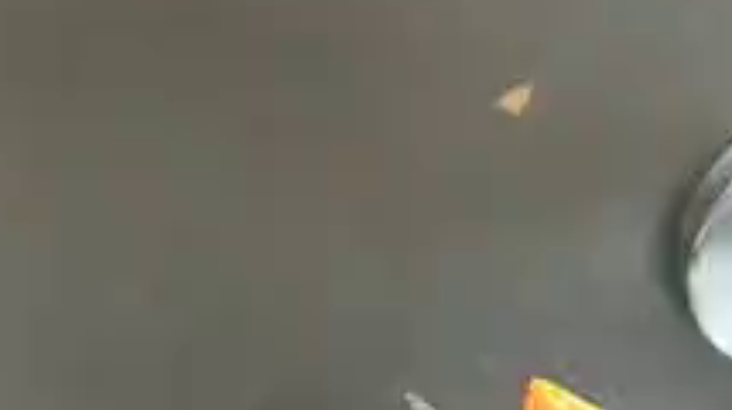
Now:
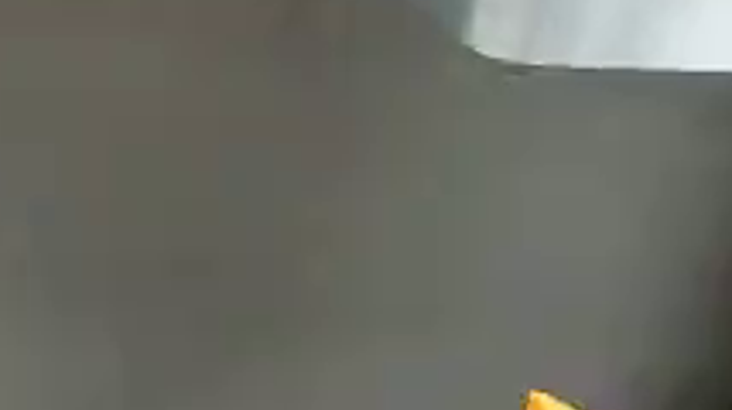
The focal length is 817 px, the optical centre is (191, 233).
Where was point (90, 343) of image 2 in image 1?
out of view
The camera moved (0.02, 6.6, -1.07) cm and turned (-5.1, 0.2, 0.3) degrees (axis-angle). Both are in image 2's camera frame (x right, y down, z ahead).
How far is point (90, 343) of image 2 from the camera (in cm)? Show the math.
In image 1: out of view, so can't triangulate
Depth by eye ≈ 30.9 cm
